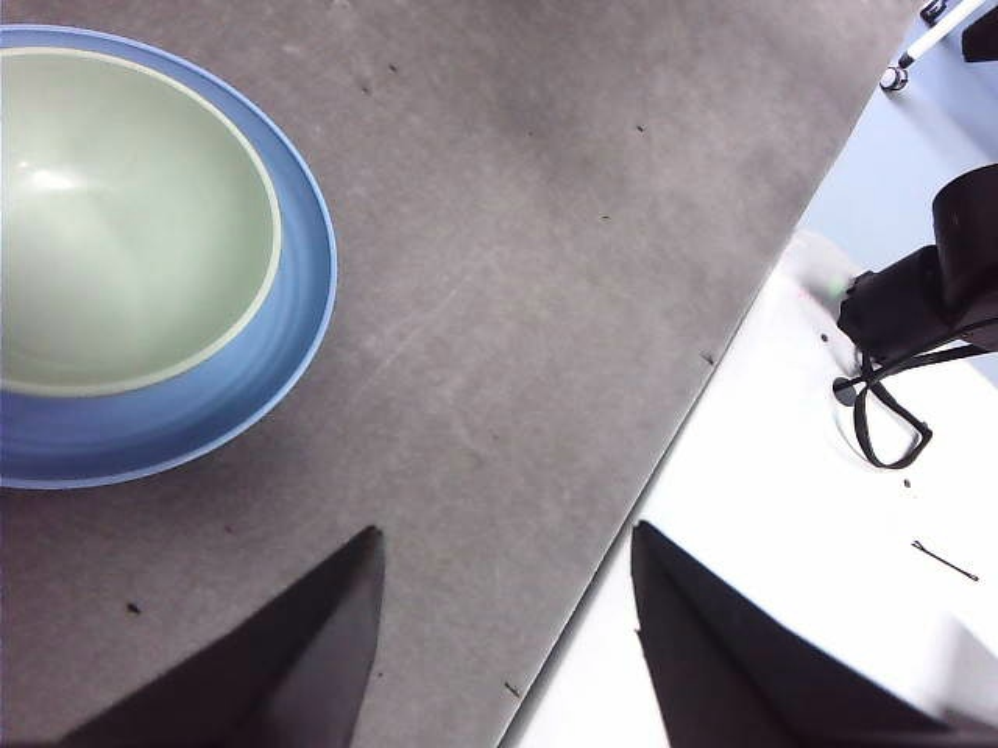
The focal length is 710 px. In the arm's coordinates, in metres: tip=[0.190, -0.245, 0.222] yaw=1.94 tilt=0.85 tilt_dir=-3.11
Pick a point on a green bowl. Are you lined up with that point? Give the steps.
Green bowl: at (141, 240)
Going straight down, the gripper lands at: (345, 637)
Gap right in the picture ~ -0.100 m
Gap up in the picture ~ 0.143 m
Picture right, in the arm's axes = (cos(yaw), sin(yaw)) = (cos(1.94), sin(1.94)) = (-0.361, 0.933)
Picture up, in the arm's axes = (-sin(yaw), cos(yaw)) = (-0.933, -0.361)
Move = gap right * picture right + gap up * picture up = -0.100 * (-0.361, 0.933) + 0.143 * (-0.933, -0.361) = (-0.097, -0.145) m
New position = tip + move = (0.190, -0.245) + (-0.097, -0.145) = (0.093, -0.390) m
Distance to move = sqrt((-0.097)**2 + (-0.145)**2) = 0.174 m
Lined up (within 0.02 m)? 0.174 >= 0.02, so no
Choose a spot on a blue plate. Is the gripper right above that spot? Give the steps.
Blue plate: at (60, 443)
Going straight down, the gripper lands at: (345, 637)
Gap right in the picture ~ -0.107 m
Gap up in the picture ~ 0.055 m
Picture right, in the arm's axes = (cos(yaw), sin(yaw)) = (cos(1.94), sin(1.94)) = (-0.361, 0.933)
Picture up, in the arm's axes = (-sin(yaw), cos(yaw)) = (-0.933, -0.361)
Move = gap right * picture right + gap up * picture up = -0.107 * (-0.361, 0.933) + 0.055 * (-0.933, -0.361) = (-0.013, -0.120) m
New position = tip + move = (0.190, -0.245) + (-0.013, -0.120) = (0.177, -0.365) m
Distance to move = sqrt((-0.013)**2 + (-0.120)**2) = 0.121 m
Lined up (within 0.02 m)? 0.121 >= 0.02, so no
